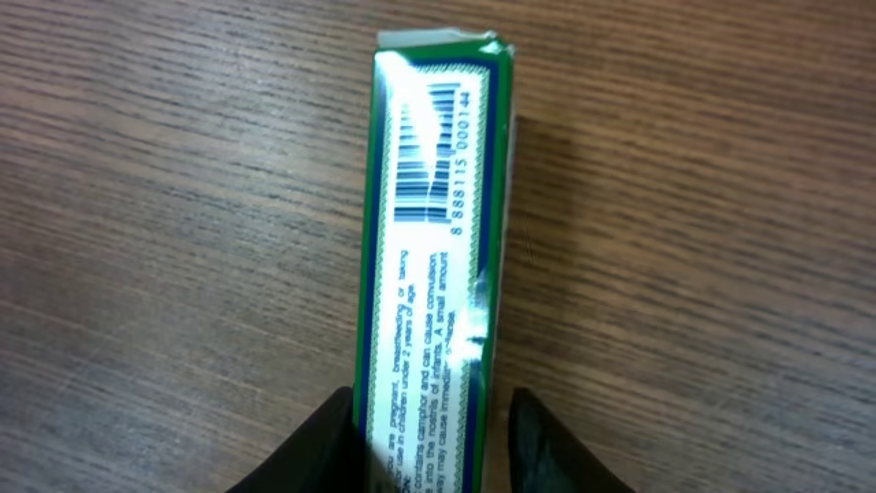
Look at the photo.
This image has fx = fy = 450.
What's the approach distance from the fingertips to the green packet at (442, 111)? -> 5 mm.
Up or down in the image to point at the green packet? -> Up.
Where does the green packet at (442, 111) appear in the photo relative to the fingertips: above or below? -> Above.
